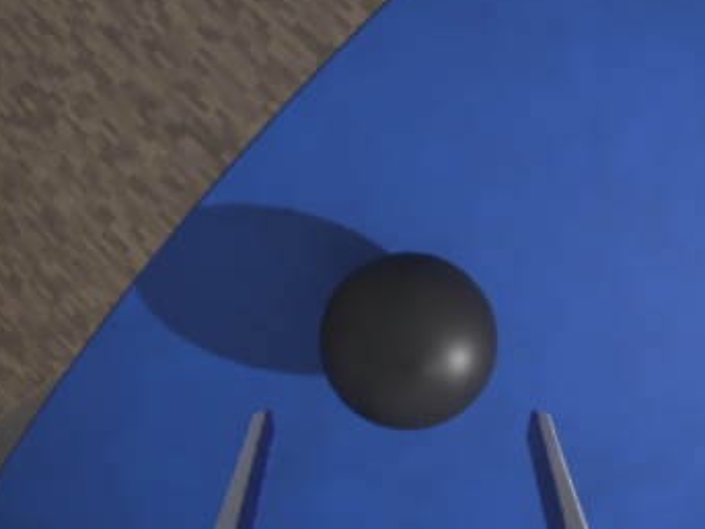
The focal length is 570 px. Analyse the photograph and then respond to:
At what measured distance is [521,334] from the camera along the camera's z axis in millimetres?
243

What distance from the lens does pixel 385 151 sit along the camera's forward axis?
0.755 feet

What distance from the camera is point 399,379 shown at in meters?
0.177

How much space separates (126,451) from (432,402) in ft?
0.538

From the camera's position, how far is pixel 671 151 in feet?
0.749

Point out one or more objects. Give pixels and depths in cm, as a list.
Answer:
- ball (407, 340): 17.6 cm

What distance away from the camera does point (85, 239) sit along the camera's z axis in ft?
3.486

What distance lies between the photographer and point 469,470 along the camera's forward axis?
25.5 centimetres

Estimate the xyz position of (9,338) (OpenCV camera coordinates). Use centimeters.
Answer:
(-76.7, 16.8, 110.1)

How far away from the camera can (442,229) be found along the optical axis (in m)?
0.236

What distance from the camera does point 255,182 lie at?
0.233m

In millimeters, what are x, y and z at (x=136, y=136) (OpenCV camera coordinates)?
(-421, -242, 1028)
